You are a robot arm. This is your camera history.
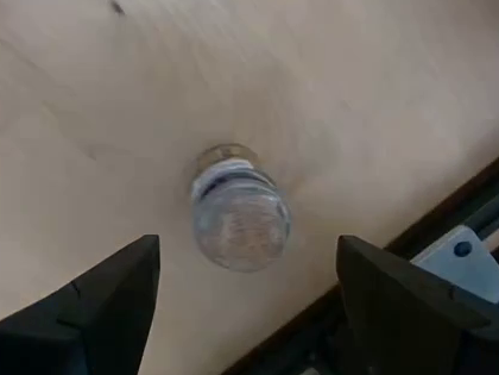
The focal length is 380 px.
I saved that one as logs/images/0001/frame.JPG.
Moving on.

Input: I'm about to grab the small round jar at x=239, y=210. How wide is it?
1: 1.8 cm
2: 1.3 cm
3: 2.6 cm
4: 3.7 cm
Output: 4
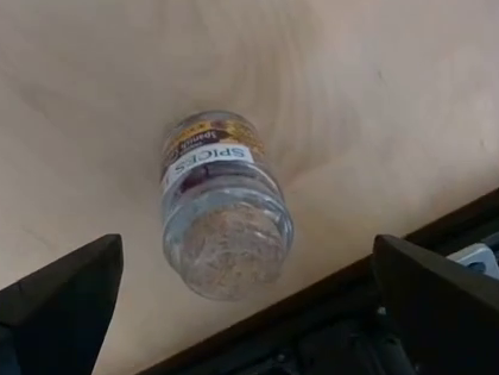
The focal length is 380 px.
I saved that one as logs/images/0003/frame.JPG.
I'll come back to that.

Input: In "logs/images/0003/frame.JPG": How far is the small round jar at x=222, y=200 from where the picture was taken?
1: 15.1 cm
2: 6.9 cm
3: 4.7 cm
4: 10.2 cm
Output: 4
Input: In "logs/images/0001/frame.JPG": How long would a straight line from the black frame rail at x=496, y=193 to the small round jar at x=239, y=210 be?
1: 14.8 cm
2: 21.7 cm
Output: 1
